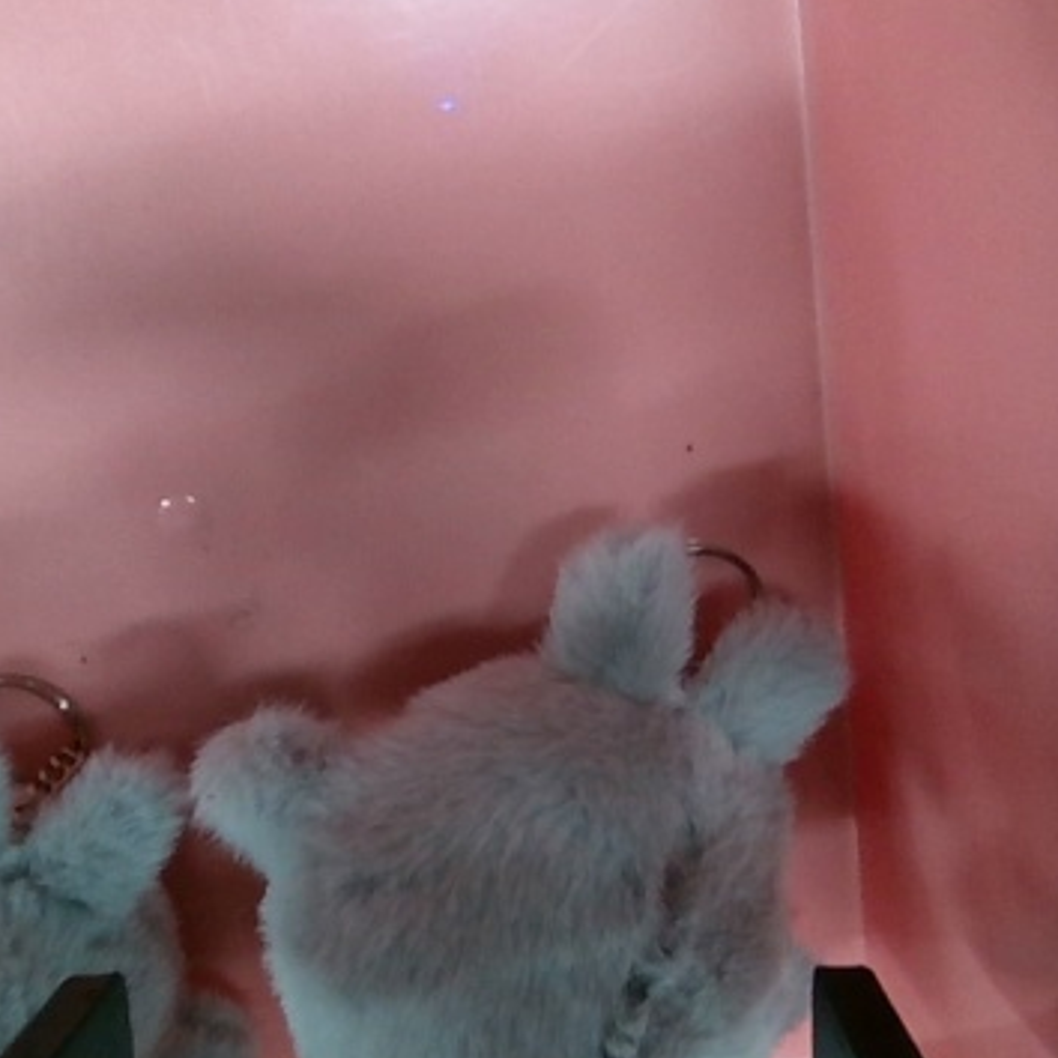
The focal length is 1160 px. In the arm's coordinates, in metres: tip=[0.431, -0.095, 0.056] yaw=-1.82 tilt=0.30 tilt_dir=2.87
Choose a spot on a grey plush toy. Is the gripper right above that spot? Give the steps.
Grey plush toy: pixel (536, 966)
Spot straight below the gripper: (471, 990)
Gap right in the picture ≈ 0.009 m
Gap up in the picture ≈ 0.009 m
Picture right, in the arm's axes = (cos(yaw), sin(yaw)) = (cos(-1.82), sin(-1.82)) = (-0.247, -0.969)
Picture up, in the arm's axes = (-sin(yaw), cos(yaw)) = (0.969, -0.247)
Move = gap right × picture right + gap up × picture up = 0.009 × (-0.247, -0.969) + 0.009 × (0.969, -0.247) = (0.006, -0.011) m
Target = tip + move = (0.431, -0.095) + (0.006, -0.011) = (0.437, -0.106) m
Distance to move = √(0.006² + (-0.011)²) = 0.013 m
Lined up (within 0.02 m)? 0.013 < 0.02, so yes
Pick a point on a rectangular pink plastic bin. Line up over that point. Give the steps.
Rectangular pink plastic bin: pixel (153, 273)
Spot straight below the gripper: (471, 990)
Gap right in the picture ≈ -0.050 m
Gap up in the picture ≈ 0.090 m
Picture right, in the arm's axes = (cos(yaw), sin(yaw)) = (cos(-1.82), sin(-1.82)) = (-0.247, -0.969)
Picture up, in the arm's axes = (-sin(yaw), cos(yaw)) = (0.969, -0.247)
Move = gap right × picture right + gap up × picture up = -0.050 × (-0.247, -0.969) + 0.090 × (0.969, -0.247) = (0.100, 0.026) m
Target = tip + move = (0.431, -0.095) + (0.100, 0.026) = (0.531, -0.069) m
Distance to move = √(0.100² + 0.026²) = 0.103 m
Lined up before moving (within 0.02 m)? 0.103 ≥ 0.02, so no
